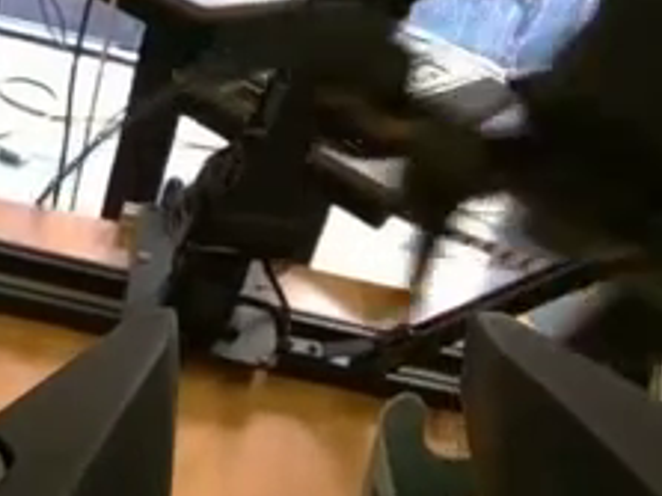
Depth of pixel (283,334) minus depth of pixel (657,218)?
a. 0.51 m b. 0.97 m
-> a.
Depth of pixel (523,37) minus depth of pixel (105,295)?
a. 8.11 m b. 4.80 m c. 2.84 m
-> c.
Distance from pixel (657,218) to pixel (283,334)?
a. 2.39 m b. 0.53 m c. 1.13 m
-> b.
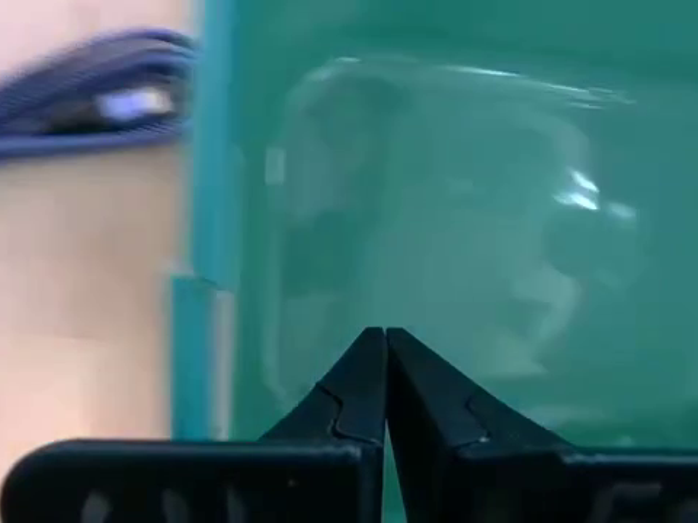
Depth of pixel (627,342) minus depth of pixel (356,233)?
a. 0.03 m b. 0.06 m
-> a.
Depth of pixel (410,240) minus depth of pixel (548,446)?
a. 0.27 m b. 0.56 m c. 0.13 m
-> c.
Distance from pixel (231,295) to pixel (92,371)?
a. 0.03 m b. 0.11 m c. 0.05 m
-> c.
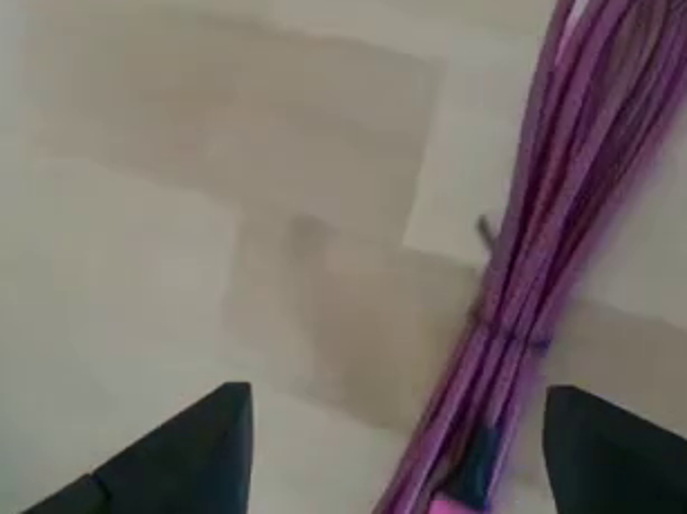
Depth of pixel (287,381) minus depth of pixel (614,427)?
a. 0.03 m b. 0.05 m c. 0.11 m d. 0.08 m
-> c.
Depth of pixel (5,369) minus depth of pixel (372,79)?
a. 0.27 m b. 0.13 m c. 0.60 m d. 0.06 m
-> d.
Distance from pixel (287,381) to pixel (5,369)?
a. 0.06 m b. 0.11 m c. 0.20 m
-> b.
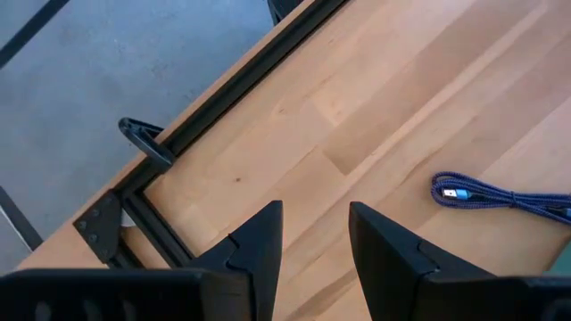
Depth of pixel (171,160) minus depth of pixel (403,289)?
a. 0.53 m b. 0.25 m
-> b.
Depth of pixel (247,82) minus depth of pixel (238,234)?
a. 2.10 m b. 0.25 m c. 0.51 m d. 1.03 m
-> b.
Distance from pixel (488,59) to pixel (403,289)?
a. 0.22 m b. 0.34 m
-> b.
